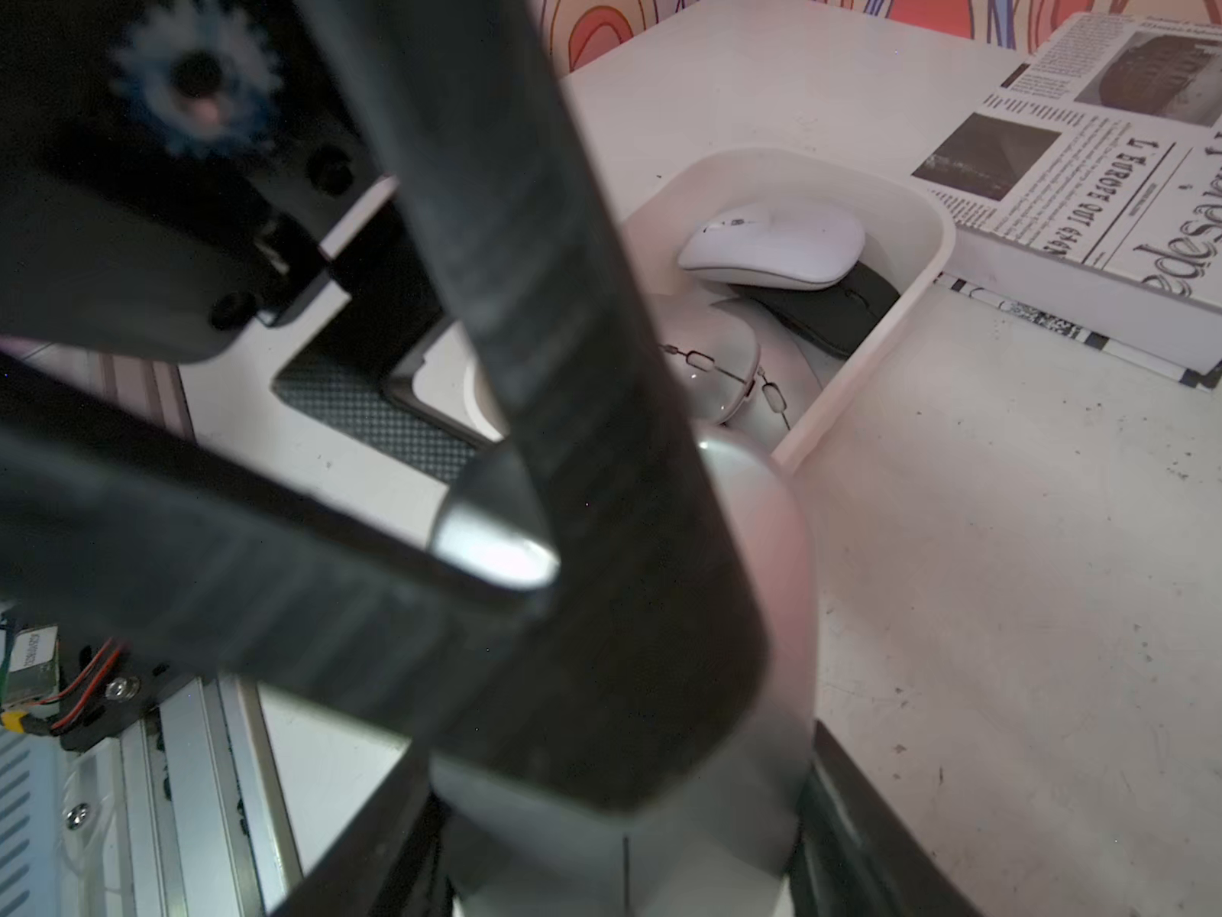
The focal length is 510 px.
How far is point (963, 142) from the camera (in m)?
0.33
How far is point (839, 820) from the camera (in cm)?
7.5
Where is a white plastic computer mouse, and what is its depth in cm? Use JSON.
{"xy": [788, 243], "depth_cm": 29.7}
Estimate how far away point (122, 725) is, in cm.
25.3
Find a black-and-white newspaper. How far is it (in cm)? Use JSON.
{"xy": [1170, 154], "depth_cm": 28.8}
